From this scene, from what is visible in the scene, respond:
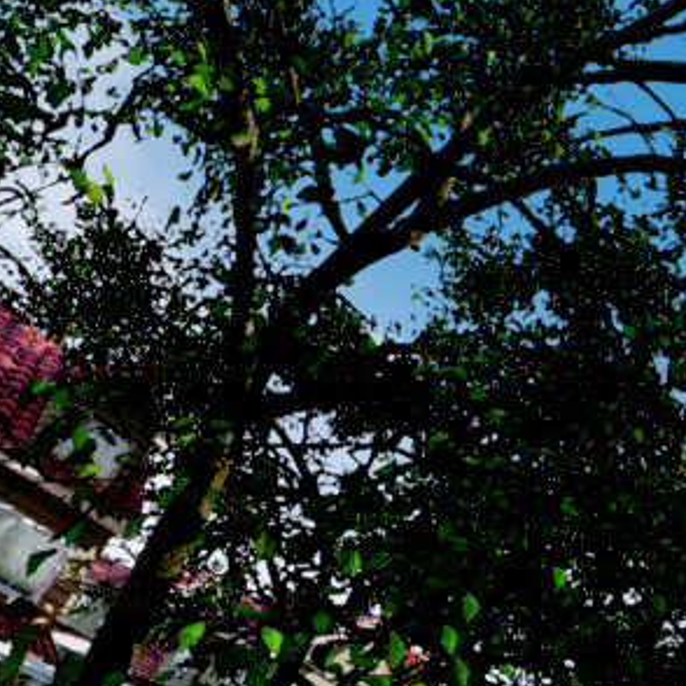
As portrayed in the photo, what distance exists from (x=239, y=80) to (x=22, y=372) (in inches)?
569

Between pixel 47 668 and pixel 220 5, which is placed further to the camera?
pixel 47 668

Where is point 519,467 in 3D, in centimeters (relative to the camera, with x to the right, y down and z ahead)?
(125, 87, 503)

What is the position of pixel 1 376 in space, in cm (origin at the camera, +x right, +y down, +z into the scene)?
(-727, 78, 1725)

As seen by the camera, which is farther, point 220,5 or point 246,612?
point 220,5

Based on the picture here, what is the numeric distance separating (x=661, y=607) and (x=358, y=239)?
8925 mm

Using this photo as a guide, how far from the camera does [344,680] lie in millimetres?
3425

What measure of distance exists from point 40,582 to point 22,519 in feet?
4.47

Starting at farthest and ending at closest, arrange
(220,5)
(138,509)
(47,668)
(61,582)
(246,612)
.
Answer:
1. (138,509)
2. (61,582)
3. (47,668)
4. (220,5)
5. (246,612)

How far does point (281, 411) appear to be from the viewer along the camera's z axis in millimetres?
11816

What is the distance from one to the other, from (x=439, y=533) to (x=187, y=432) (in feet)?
5.33

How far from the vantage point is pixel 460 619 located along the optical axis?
415 cm

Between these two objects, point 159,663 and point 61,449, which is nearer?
point 61,449

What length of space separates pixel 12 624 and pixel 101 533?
2.50 m

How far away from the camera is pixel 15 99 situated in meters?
3.56

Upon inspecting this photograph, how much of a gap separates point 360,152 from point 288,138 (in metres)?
0.46

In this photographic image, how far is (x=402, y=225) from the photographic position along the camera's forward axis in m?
8.37

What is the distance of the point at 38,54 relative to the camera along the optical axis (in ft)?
11.2

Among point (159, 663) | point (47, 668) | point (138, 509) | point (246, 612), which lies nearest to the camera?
point (246, 612)

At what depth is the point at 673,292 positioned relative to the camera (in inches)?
490

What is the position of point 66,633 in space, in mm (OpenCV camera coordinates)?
(-13588, 14721, 39154)

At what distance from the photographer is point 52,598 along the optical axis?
1604 centimetres

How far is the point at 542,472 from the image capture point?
4604mm
